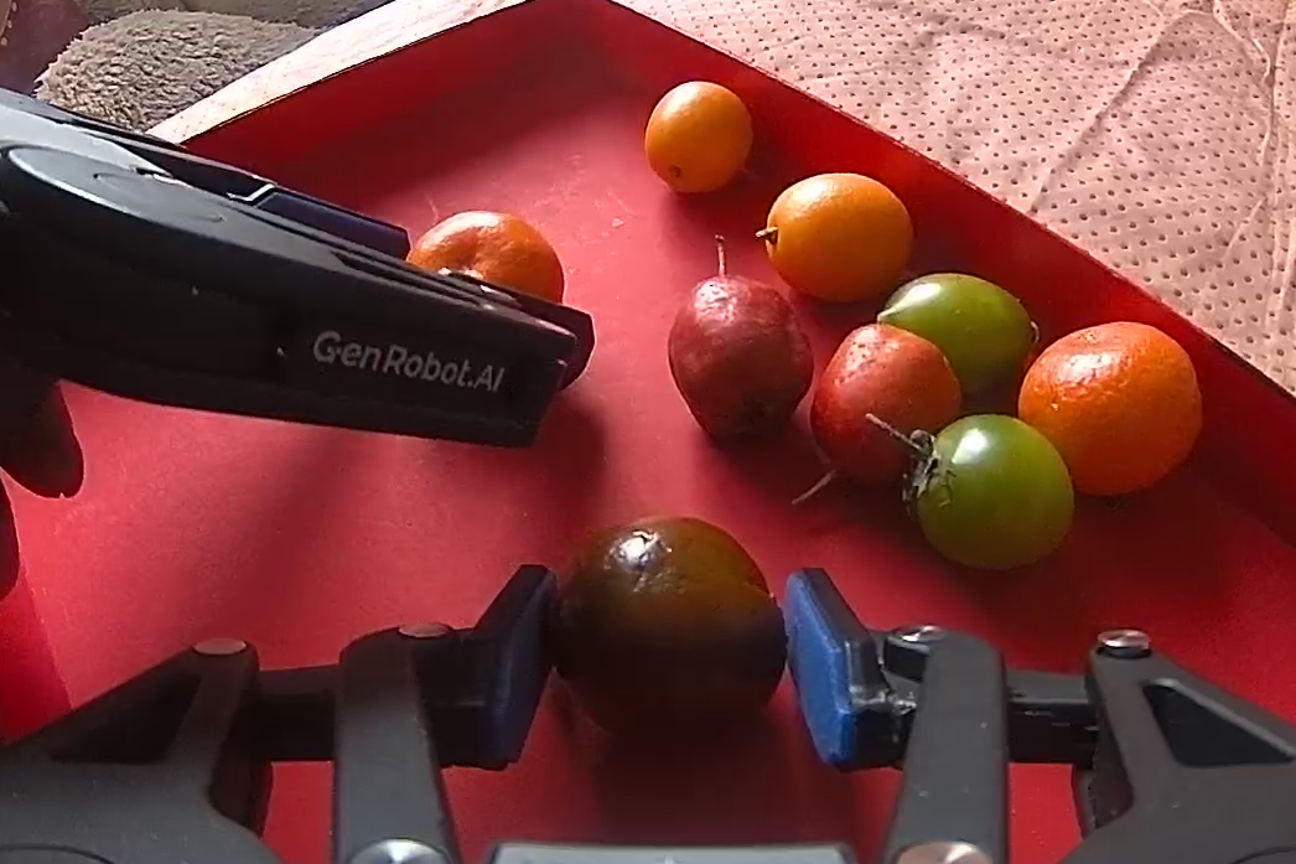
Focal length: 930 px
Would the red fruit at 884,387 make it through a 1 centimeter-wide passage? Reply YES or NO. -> NO
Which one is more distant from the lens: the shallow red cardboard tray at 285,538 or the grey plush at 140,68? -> The grey plush
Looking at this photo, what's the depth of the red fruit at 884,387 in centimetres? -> Around 18 centimeters
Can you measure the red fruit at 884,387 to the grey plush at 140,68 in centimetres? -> Around 73 centimeters
